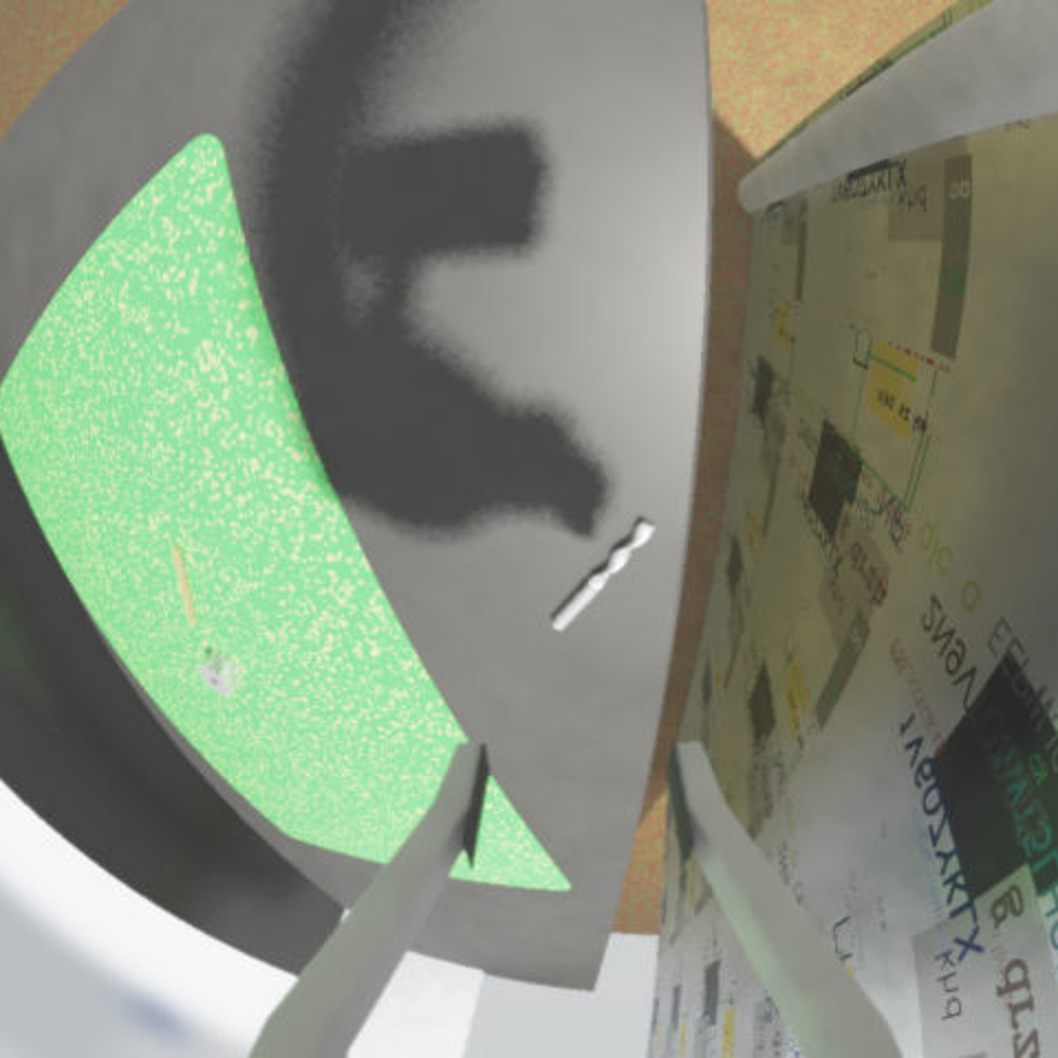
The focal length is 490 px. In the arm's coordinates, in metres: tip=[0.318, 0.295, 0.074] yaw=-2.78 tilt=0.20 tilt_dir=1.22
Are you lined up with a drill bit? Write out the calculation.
Drill bit: pixel (602, 576)
Where the gripper would land: (613, 534)
Offset right in the image: about -0.003 m
Offset up in the image: about -0.017 m
Image right, in the arm's axes = (cos(yaw), sin(yaw)) = (cos(-2.78), sin(-2.78)) = (-0.935, -0.354)
Image up, in the arm's axes = (-sin(yaw), cos(yaw)) = (0.354, -0.935)
Move = offset right * image right + offset up * image up = -0.003 * (-0.935, -0.354) + (-0.017) * (0.354, -0.935) = (-0.003, 0.017) m
Target = tip + move = (0.318, 0.295) + (-0.003, 0.017) = (0.315, 0.312) m
Length of the move = sqrt((-0.003)^2 + 0.017^2) = 0.017 m
Lined up (within 0.02 m)? 0.017 < 0.02, so yes
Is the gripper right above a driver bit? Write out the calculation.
Driver bit: pixel (184, 580)
Where the gripper would land: (613, 534)
Offset right in the image: about -0.283 m
Offset up in the image: about -0.058 m
Image right, in the arm's axes = (cos(yaw), sin(yaw)) = (cos(-2.78), sin(-2.78)) = (-0.935, -0.354)
Image up, in the arm's axes = (-sin(yaw), cos(yaw)) = (0.354, -0.935)
Move = offset right * image right + offset up * image up = -0.283 * (-0.935, -0.354) + (-0.058) * (0.354, -0.935) = (0.244, 0.154) m
Target = tip + move = (0.318, 0.295) + (0.244, 0.154) = (0.562, 0.449) m
Length of the move = sqrt(0.244^2 + 0.154^2) = 0.289 m
Lined up (within 0.02 m)? 0.289 >= 0.02, so no
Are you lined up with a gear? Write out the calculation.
Gear: pixel (221, 671)
Where the gripper would land: (613, 534)
Offset right in the image: about -0.278 m
Offset up in the image: about -0.133 m
Image right, in the arm's axes = (cos(yaw), sin(yaw)) = (cos(-2.78), sin(-2.78)) = (-0.935, -0.354)
Image up, in the arm's axes = (-sin(yaw), cos(yaw)) = (0.354, -0.935)
Move = offset right * image right + offset up * image up = -0.278 * (-0.935, -0.354) + (-0.133) * (0.354, -0.935) = (0.213, 0.223) m
Target = tip + move = (0.318, 0.295) + (0.213, 0.223) = (0.531, 0.518) m
Length of the move = sqrt(0.213^2 + 0.223^2) = 0.308 m
Lined up (within 0.02 m)? 0.308 >= 0.02, so no
